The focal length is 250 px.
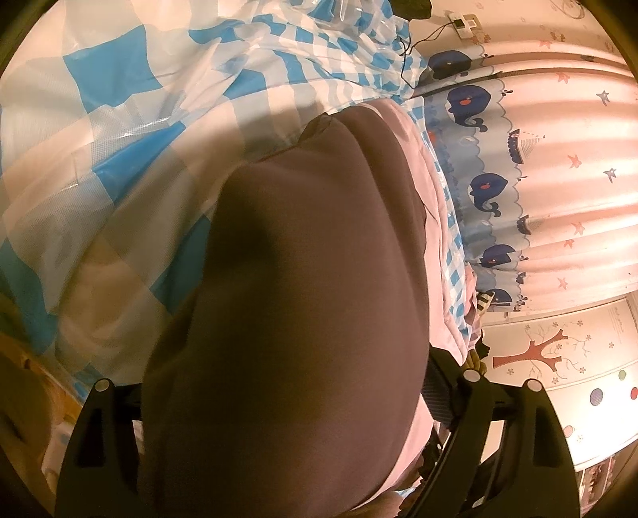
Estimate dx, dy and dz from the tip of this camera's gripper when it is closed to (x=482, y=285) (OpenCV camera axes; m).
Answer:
(1.129, 0.138, 1.269)

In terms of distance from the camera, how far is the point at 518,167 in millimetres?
827

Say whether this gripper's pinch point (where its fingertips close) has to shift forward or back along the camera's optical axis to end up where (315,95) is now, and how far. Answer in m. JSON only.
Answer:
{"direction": "forward", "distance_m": 0.116}

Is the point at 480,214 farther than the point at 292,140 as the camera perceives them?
Yes

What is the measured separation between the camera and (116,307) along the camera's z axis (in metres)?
0.080

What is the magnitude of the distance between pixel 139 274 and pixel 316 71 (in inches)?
12.57

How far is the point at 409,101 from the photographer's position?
69.9cm

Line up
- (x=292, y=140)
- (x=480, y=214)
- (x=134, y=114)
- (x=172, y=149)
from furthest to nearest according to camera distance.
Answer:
(x=480, y=214), (x=292, y=140), (x=172, y=149), (x=134, y=114)

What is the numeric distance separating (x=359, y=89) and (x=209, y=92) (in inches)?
17.88

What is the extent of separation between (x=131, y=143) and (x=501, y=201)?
1.397 m

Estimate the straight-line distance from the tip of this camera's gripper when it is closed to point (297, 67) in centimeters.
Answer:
26.6

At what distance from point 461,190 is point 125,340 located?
1334mm

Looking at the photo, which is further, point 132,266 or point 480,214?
point 480,214

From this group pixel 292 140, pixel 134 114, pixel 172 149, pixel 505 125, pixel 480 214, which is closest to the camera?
pixel 134 114

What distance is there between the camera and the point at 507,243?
3.366ft

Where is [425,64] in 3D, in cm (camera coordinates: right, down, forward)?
(38.9, -70.0, 60.8)

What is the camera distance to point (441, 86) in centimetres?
75.1

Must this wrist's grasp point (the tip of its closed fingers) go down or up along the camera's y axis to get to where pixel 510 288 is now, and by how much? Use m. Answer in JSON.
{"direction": "down", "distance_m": 0.160}

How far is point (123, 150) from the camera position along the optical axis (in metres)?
0.072

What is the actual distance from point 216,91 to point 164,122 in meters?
0.047

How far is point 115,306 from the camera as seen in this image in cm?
8.0

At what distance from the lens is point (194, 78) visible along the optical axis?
0.096 m

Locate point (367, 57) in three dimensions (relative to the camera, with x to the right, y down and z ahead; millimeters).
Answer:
(118, -477, 427)

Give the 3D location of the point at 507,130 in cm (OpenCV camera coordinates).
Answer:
(85.8, -58.1, 73.9)

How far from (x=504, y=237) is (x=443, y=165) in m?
0.522

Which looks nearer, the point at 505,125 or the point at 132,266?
the point at 132,266

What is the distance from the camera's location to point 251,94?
0.142 meters
